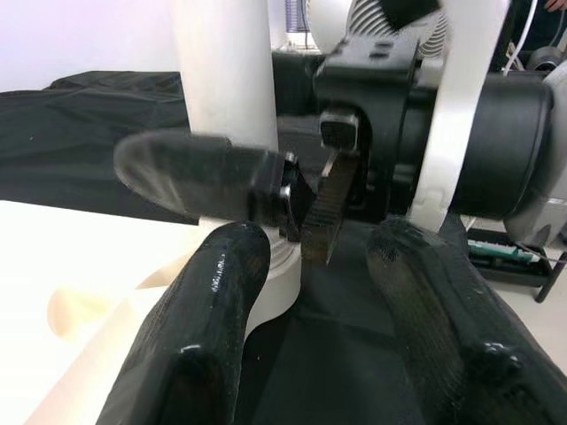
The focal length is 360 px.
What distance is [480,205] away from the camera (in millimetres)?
106

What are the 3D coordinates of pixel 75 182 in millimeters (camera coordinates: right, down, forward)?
(-187, -25, 315)

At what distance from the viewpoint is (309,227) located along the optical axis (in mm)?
97

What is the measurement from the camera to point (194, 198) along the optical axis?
4.21 inches

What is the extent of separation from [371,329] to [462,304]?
0.449 ft

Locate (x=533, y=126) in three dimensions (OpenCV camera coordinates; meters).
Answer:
(0.066, -0.023, 0.095)

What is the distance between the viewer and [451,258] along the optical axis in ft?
0.23

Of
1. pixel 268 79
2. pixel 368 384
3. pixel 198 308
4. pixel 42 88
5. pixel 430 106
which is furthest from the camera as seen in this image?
pixel 42 88

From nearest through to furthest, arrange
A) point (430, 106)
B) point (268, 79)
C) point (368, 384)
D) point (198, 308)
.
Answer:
point (198, 308), point (430, 106), point (268, 79), point (368, 384)

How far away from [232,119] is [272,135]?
1.8 centimetres

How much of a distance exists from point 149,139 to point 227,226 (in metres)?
0.04

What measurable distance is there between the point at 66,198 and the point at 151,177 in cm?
23.3

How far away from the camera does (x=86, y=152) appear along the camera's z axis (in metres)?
0.36

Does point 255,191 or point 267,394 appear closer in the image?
point 255,191

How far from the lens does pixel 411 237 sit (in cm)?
8.2

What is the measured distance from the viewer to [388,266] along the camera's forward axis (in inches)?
3.48

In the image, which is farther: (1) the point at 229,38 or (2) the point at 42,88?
(2) the point at 42,88

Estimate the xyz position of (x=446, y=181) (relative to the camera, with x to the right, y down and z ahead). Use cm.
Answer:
(4.2, -0.8, 9.4)

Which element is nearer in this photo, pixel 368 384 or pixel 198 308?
pixel 198 308

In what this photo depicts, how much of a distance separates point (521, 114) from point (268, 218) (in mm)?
75

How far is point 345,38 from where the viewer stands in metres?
0.11

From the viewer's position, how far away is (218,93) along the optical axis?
0.383 ft

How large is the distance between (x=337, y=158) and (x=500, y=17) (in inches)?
2.05
